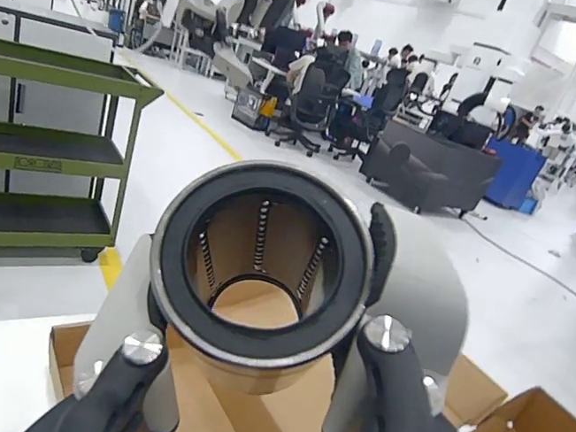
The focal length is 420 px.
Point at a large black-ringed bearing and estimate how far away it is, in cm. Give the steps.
Position in the image: (284, 348)
Opposite edges: (152, 251), (370, 280)
Span in pixels = √((370 - 152)² + (280 - 251)²) = 220 px
Actual span ≈ 5.1 cm
Depth = focal length × actual span / span in pixels = 420 × 5.1 / 220 = 9.7 cm
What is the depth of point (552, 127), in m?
4.64
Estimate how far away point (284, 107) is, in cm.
397.2
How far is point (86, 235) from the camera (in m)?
1.66
